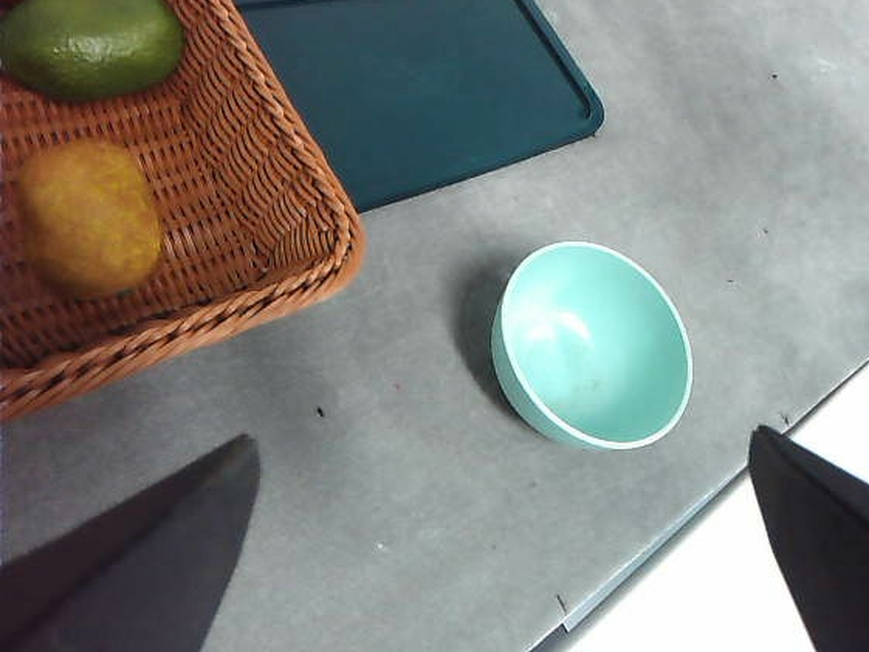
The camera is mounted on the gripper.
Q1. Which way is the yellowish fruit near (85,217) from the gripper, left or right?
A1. left

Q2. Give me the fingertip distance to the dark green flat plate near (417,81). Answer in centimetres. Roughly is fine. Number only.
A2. 40

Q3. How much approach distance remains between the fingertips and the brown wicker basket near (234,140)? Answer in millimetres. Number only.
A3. 262

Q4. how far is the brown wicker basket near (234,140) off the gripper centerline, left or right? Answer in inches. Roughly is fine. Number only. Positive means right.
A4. -6

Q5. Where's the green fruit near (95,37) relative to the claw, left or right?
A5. left

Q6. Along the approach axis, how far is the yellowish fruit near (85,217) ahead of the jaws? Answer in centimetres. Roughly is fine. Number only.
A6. 18

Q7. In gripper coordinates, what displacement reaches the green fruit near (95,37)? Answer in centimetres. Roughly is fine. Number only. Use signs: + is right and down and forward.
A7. (-19, -6, 24)

